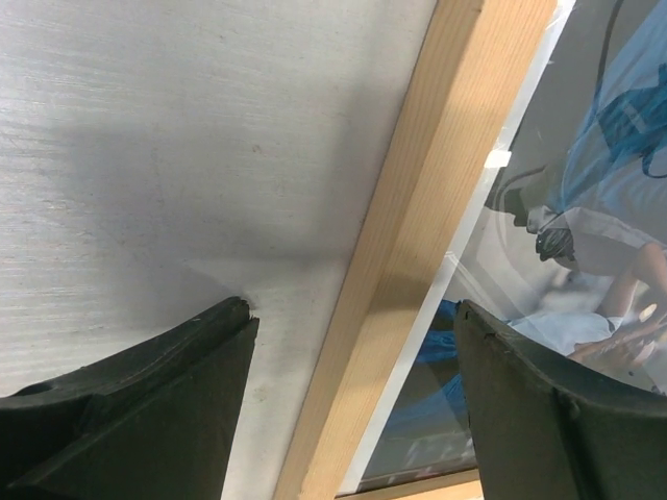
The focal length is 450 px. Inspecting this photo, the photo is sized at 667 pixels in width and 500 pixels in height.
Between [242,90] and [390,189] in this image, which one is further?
[390,189]

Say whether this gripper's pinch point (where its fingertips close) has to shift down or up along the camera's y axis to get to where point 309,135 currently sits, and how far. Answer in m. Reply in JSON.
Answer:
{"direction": "up", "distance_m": 0.051}

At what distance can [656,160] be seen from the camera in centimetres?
16.4

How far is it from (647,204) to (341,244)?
131 mm

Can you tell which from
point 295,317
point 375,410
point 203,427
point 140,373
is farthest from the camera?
point 375,410

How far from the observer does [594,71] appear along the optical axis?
135mm

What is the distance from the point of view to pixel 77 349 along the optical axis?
0.474 ft

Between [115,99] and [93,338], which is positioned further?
[93,338]

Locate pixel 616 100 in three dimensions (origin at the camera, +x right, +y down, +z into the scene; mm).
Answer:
(95, -50, 144)

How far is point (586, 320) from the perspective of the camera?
20.8cm

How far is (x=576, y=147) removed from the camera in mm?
150

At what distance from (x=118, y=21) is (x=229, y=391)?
9.5 centimetres

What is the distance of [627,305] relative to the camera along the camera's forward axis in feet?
0.698

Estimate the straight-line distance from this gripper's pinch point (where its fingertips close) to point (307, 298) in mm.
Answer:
19

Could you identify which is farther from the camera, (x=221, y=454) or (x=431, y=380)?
(x=431, y=380)

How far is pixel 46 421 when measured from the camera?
5.8 cm

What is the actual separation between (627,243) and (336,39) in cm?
15.5

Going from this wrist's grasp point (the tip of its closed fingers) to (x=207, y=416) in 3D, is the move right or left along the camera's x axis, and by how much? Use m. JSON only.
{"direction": "left", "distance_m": 0.036}

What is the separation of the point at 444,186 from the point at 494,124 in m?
0.022

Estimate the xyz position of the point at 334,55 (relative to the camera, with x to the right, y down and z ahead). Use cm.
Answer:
(0.0, -5.0, 11.7)

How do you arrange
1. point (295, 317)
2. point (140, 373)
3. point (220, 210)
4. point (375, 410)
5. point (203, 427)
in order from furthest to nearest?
point (375, 410)
point (295, 317)
point (220, 210)
point (203, 427)
point (140, 373)

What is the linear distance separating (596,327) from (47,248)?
23.0cm

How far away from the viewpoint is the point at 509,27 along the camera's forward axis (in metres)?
0.109

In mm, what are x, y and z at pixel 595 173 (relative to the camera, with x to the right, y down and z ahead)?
(96, -28, 159)

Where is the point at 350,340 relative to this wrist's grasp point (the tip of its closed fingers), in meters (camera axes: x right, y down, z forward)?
(0.001, 0.013, 0.008)

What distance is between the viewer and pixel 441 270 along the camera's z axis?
0.520 feet

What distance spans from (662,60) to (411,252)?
0.105 meters
